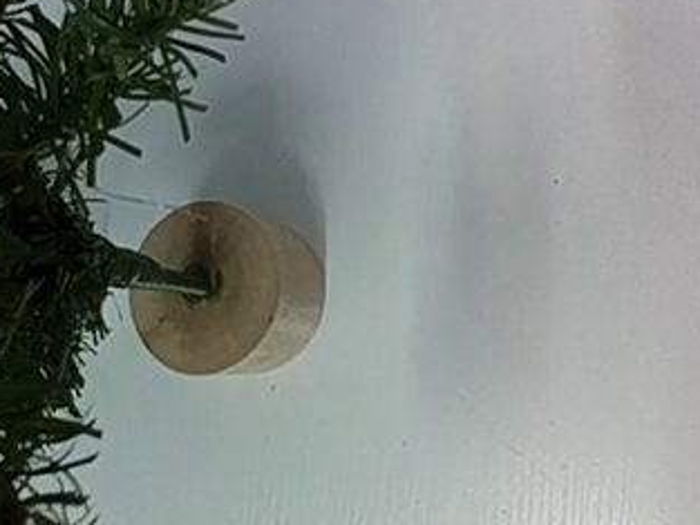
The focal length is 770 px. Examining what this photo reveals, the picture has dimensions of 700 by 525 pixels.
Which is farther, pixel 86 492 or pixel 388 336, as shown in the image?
pixel 86 492

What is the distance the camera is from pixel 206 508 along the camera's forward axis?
35.6cm

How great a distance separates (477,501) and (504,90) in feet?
0.580

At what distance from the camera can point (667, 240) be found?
0.301m

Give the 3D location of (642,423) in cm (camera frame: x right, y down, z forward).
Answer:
(12.1, 6.4, 29.5)

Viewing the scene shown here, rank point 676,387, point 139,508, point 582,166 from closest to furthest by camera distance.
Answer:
point 676,387, point 582,166, point 139,508

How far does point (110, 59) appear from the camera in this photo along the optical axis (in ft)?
0.388

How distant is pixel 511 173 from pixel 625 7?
0.092 m

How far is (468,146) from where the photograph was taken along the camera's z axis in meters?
0.335

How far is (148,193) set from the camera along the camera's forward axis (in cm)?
39.0

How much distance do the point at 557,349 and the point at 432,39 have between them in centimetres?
15.0

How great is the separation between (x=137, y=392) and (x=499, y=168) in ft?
0.686

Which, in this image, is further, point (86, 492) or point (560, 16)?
point (86, 492)

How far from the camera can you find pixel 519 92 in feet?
1.082

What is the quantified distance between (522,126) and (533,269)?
62 mm

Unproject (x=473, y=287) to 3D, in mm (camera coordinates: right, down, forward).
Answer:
(53, 10, 327)

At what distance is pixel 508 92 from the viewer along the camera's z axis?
33.2 centimetres

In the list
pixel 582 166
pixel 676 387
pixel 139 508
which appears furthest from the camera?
pixel 139 508

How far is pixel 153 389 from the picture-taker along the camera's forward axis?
1.229 ft

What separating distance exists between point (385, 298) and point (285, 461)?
0.088 metres

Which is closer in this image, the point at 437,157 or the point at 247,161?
the point at 437,157

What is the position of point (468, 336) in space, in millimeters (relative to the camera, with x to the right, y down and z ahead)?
(51, 31, 324)

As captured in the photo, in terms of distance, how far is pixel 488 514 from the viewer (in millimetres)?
311
